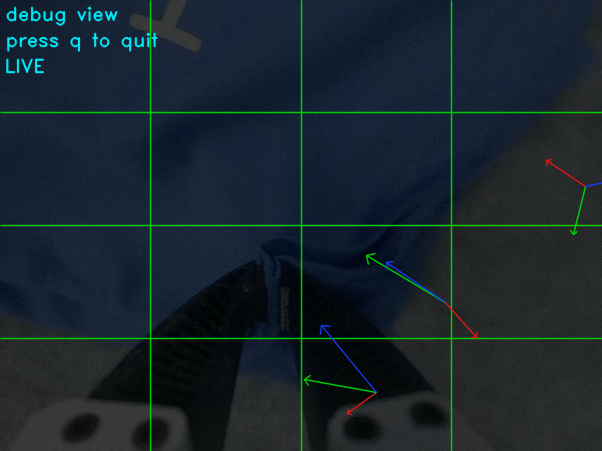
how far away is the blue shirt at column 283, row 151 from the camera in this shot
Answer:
130 millimeters.
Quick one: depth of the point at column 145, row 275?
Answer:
143 millimeters.
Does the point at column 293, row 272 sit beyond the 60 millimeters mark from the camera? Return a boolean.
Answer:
True
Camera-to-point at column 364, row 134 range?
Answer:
128 millimeters.
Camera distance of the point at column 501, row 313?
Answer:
165 millimeters.
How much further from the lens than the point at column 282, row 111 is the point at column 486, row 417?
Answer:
61 millimeters.
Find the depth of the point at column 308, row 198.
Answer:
133 millimeters.
